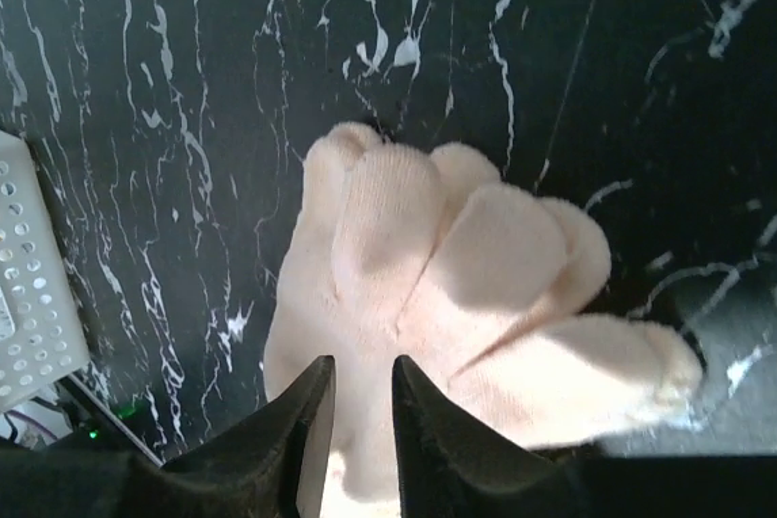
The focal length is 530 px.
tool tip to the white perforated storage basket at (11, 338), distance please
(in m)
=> approx 0.361 m
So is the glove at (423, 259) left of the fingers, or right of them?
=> Pretty sure it's right.
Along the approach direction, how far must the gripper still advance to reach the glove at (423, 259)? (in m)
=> Still 0.032 m.
